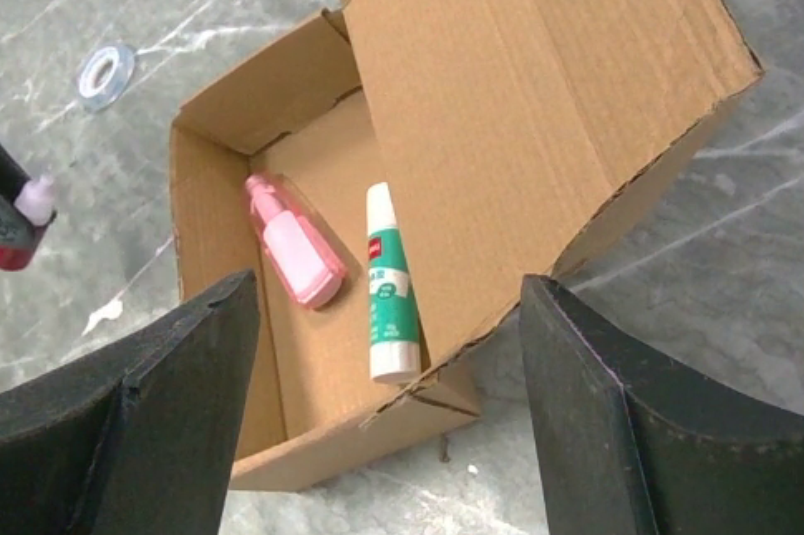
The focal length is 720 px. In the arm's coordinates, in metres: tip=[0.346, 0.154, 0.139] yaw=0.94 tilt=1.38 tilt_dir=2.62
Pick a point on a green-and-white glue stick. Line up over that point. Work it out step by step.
Green-and-white glue stick: at (392, 292)
Going straight down, the gripper lands at: (588, 405)
Offset right in the picture: about -0.068 m
Offset up in the picture: about 0.047 m
Picture right, in the arm's axes = (cos(yaw), sin(yaw)) = (cos(0.94), sin(0.94)) = (0.590, 0.808)
Picture up, in the arm's axes = (-sin(yaw), cos(yaw)) = (-0.808, 0.590)
Move = offset right * picture right + offset up * picture up = -0.068 * (0.590, 0.808) + 0.047 * (-0.808, 0.590) = (-0.078, -0.027) m
Target = tip + move = (0.346, 0.154) + (-0.078, -0.027) = (0.268, 0.127) m
Distance to move = sqrt((-0.078)^2 + (-0.027)^2) = 0.083 m
Lined up already (within 0.02 m)? 0.083 >= 0.02, so no
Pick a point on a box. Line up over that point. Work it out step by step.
Box: at (529, 68)
Going straight down, the gripper lands at: (588, 405)
Offset right in the picture: about 0.022 m, ignoring height (the point only appears left of the landing spot because of the viewpoint)
Offset up in the picture: about 0.072 m
Picture right, in the arm's axes = (cos(yaw), sin(yaw)) = (cos(0.94), sin(0.94)) = (0.590, 0.808)
Picture up, in the arm's axes = (-sin(yaw), cos(yaw)) = (-0.808, 0.590)
Move = offset right * picture right + offset up * picture up = 0.022 * (0.590, 0.808) + 0.072 * (-0.808, 0.590) = (-0.045, 0.060) m
Target = tip + move = (0.346, 0.154) + (-0.045, 0.060) = (0.301, 0.214) m
Distance to move = sqrt((-0.045)^2 + 0.060^2) = 0.075 m
Lined up already (within 0.02 m)? 0.075 >= 0.02, so no
